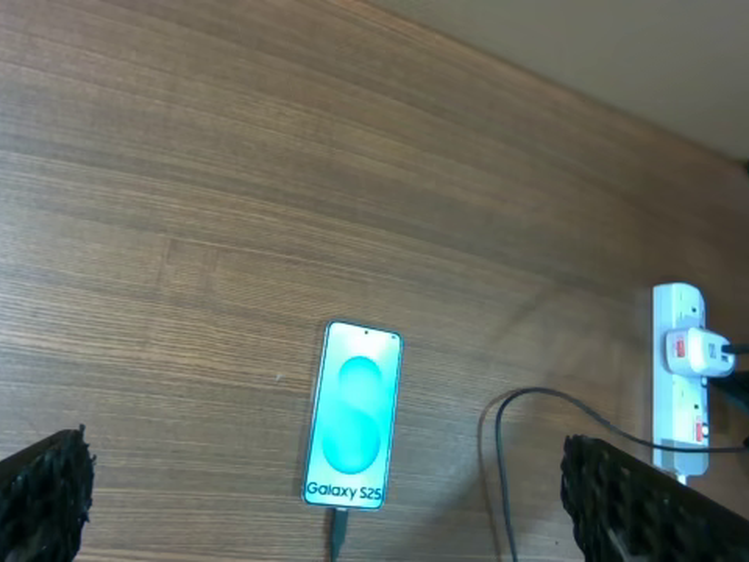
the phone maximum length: 14.5 cm
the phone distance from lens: 40.6 cm
